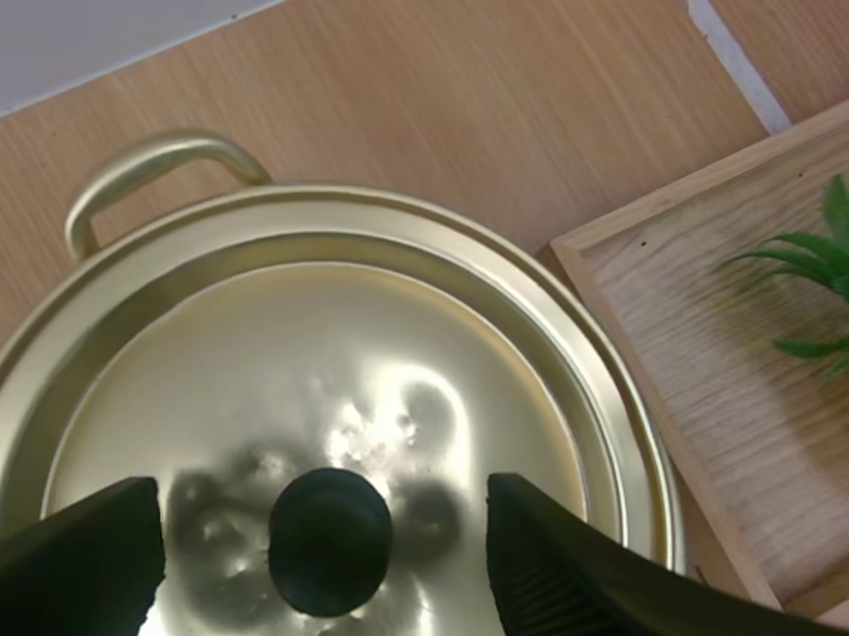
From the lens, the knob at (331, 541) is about 12.1 cm away.
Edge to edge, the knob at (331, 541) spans 2.6 cm.
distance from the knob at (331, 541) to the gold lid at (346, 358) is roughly 4.6 cm
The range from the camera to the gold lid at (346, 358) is 14.7 cm.
